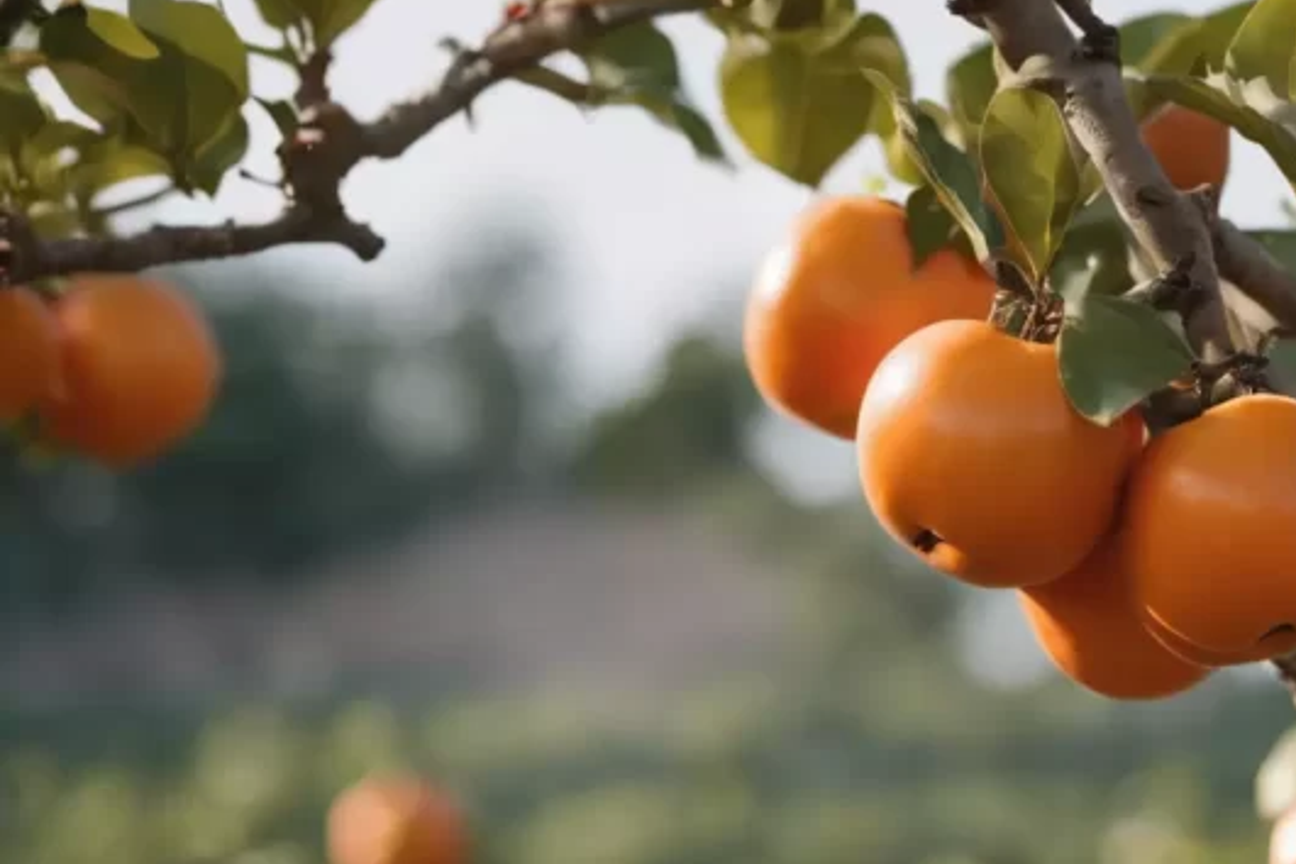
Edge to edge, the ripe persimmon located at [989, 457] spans 7 cm.
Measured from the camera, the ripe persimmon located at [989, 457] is 72 cm away.
